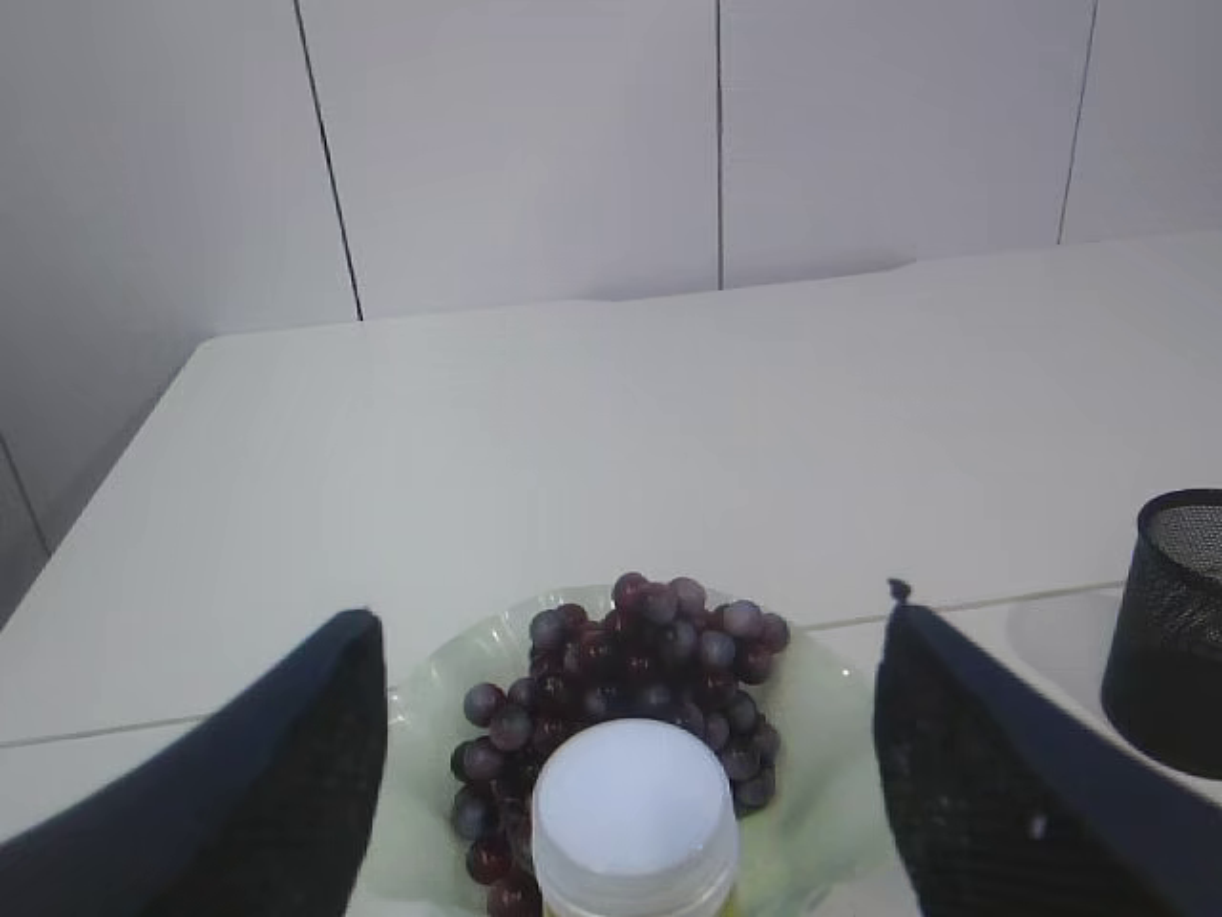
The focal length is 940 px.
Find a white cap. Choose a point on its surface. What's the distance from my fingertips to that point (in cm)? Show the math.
Where the fingertips would meet: at (630, 675), depth: about 12.0 cm
White cap: at (634, 839), depth: about 17.8 cm
Forward = object depth - fingertip depth = 17.8 - 12.0 = 5.8 cm
Right of the fingertips: about 0.2 cm
Down from the fingertips: about 4.6 cm
Total distance = sqrt(forward^2 + right^2 + down^2) = sqrt(5.8^2 + 0.2^2 + 4.6^2) = 7.4 cm
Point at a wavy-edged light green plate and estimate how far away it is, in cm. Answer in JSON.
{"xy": [821, 831], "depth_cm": 38.3}
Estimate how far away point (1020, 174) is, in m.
1.028
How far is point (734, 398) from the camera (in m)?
0.793
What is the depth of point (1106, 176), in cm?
104.0
